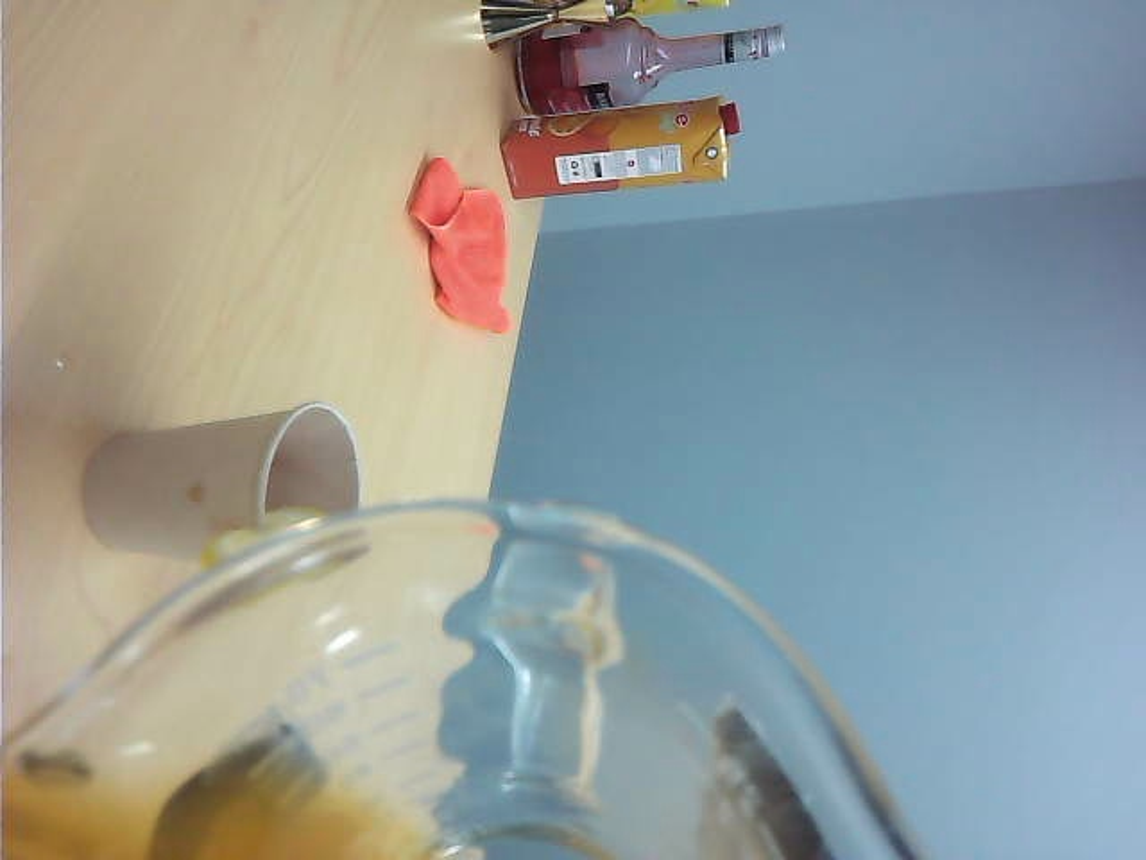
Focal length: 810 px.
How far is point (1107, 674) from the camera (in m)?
1.439
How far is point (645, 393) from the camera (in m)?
2.108
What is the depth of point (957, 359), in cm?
191.9
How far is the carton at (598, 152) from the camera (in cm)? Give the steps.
Actual span ~ 23.2 cm
Edge pixels: (503, 163), (725, 138)
Apparent span = sqrt((725 - 503)**2 + (163 - 138)**2) = 223 px
Distance = focal length * actual span / apparent span = 810 * 23.2 / 223 = 84.3 cm
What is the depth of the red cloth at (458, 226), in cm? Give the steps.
Actual span ~ 12.9 cm
Edge pixels: (455, 171), (464, 323)
Apparent span = sqrt((464 - 455)**2 + (323 - 171)**2) = 152 px
Distance = focal length * actual span / apparent span = 810 * 12.9 / 152 = 68.7 cm
